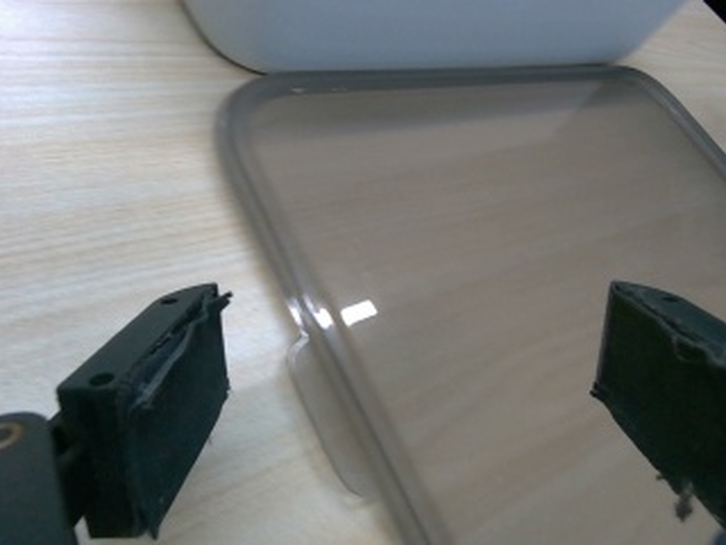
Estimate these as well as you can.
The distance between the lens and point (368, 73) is 8.5 in.
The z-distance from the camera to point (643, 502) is 6.2 in.
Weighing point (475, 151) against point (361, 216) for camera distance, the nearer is point (361, 216).
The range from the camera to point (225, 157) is 6.4 in.
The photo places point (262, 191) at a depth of 6.4 in.
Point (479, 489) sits 5.4 in from the camera.
